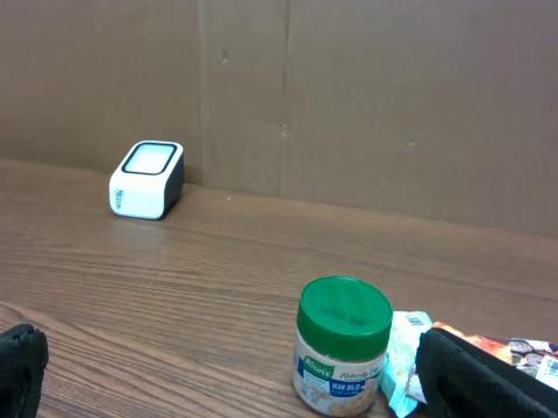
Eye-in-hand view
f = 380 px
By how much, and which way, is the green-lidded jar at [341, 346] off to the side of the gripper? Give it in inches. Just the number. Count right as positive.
2.6

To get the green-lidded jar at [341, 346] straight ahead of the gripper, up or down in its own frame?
down

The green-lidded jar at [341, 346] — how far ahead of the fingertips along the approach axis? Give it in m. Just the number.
0.115

